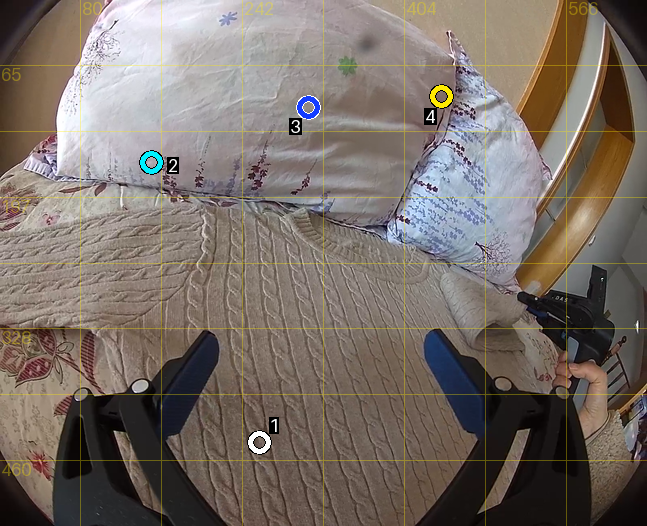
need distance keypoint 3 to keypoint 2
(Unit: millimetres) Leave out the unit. 172
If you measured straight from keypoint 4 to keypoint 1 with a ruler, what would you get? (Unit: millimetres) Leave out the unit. 442
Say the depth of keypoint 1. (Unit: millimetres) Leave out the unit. 112
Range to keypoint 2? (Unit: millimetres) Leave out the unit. 197
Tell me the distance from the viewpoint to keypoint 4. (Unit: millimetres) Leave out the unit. 275
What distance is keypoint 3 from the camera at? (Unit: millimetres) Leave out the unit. 212
